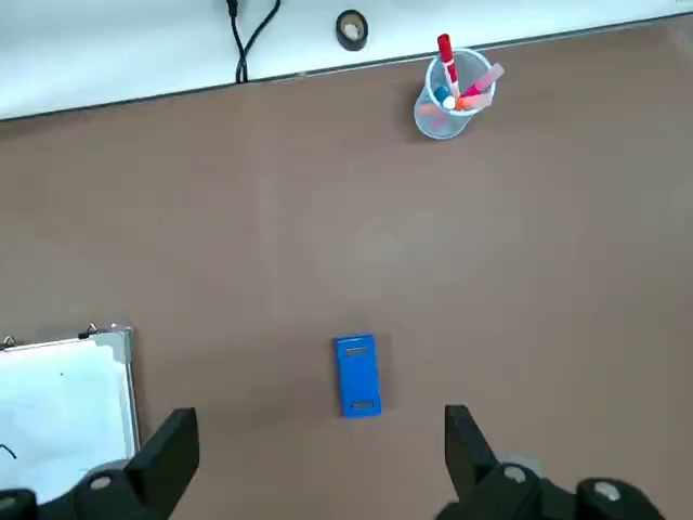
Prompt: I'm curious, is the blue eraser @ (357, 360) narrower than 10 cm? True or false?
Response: true

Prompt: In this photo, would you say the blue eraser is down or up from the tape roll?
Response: down

